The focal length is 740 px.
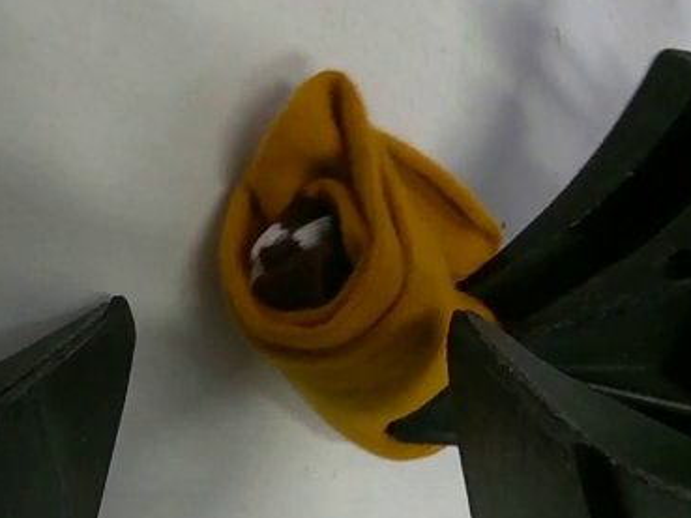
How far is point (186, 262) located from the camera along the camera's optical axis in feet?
0.531

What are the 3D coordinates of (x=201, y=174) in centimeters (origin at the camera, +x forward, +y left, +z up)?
(16.0, 3.2, 1.9)

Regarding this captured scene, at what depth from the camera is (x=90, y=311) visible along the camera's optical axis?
0.136 metres

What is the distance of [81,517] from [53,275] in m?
0.045

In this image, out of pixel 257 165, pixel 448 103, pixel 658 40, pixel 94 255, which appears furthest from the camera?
pixel 658 40

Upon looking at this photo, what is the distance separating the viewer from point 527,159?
278mm

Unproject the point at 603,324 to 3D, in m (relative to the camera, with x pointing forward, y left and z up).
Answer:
(0.185, -0.064, -0.016)

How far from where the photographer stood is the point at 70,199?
0.137 metres

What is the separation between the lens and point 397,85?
207 mm

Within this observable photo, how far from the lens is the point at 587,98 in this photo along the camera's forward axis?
0.308 meters

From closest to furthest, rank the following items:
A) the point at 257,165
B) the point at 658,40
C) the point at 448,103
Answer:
the point at 257,165 → the point at 448,103 → the point at 658,40

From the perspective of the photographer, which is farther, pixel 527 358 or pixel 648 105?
pixel 648 105

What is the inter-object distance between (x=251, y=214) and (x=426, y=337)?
4.9 cm

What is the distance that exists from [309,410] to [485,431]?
0.308 feet

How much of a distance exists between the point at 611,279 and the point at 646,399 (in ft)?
0.117

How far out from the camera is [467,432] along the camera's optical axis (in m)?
0.136

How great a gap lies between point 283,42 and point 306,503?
13.1cm

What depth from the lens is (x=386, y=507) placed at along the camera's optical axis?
25.1 cm

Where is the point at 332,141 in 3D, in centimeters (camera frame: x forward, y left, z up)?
(16.3, 0.3, 2.6)

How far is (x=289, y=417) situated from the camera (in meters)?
0.201

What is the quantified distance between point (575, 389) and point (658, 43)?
307mm

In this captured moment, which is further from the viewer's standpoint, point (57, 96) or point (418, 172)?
point (418, 172)

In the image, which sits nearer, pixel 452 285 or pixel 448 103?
pixel 452 285
